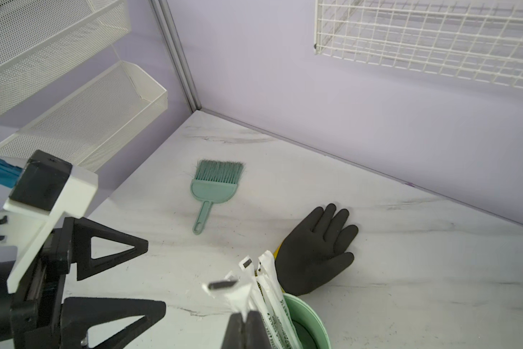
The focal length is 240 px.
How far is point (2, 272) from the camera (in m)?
0.184
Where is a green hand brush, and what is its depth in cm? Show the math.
Pixel: (217, 177)
Edges: (199, 234), (221, 161)
Size in the image = √((221 − 199)² + (234 − 161)²) = 76 px
Real size ≈ 18.5 cm
Depth = focal length × real size ÷ size in the image = 240 × 18.5 ÷ 76 = 58.4 cm
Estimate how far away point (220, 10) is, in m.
0.529
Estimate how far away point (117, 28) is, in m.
0.422
